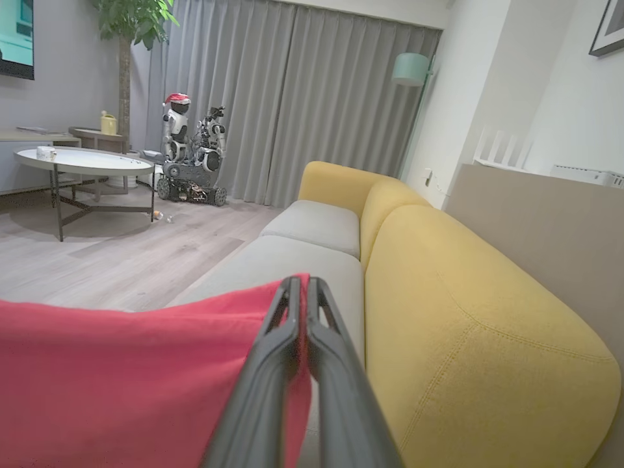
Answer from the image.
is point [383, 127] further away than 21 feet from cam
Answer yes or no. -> No
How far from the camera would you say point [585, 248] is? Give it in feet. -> Approximately 2.1 feet
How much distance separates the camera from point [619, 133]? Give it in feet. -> Approximately 3.3 feet
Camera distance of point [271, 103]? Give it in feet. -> Approximately 11.6 feet
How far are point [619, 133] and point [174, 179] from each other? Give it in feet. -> Approximately 10.4 feet
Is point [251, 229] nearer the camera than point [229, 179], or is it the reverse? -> Point [251, 229]
